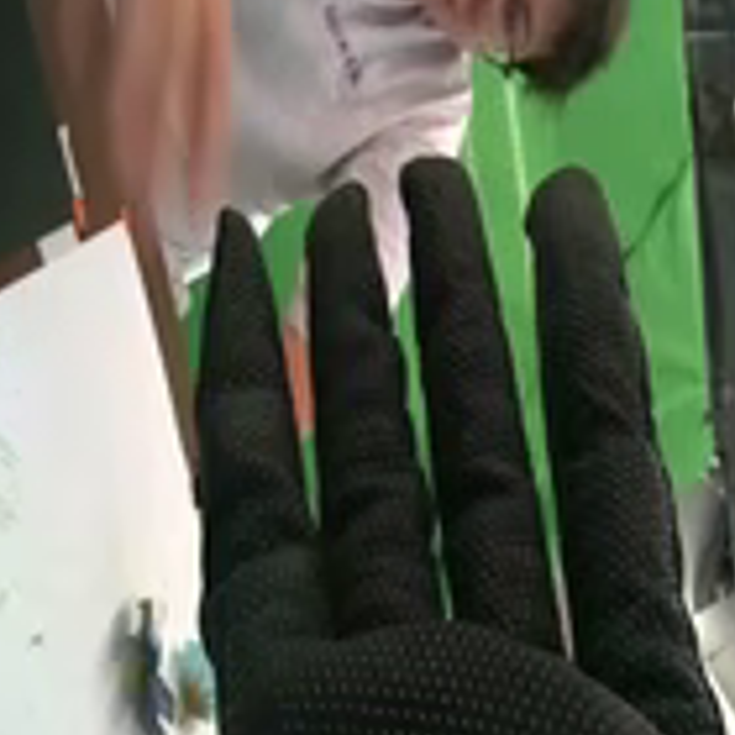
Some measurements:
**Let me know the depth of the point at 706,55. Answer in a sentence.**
Its depth is about 93 inches.

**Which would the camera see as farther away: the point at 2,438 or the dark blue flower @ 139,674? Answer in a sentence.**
The dark blue flower @ 139,674 is farther.

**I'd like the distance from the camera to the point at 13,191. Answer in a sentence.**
That's 13 inches.

